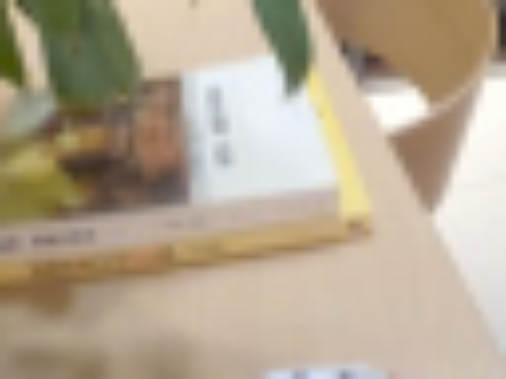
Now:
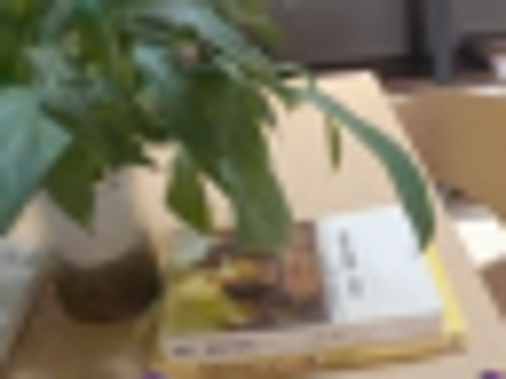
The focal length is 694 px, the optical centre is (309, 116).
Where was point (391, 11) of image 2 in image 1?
out of view
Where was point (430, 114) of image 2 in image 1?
out of view
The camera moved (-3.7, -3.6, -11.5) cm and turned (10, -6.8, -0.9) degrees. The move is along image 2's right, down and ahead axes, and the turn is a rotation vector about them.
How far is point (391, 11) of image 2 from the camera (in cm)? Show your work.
Match in image 1: out of view, so can't triangulate
Depth by eye ≈ 211.9 cm
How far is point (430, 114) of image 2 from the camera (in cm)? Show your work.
Match in image 1: out of view, so can't triangulate
Depth by eye ≈ 104.3 cm
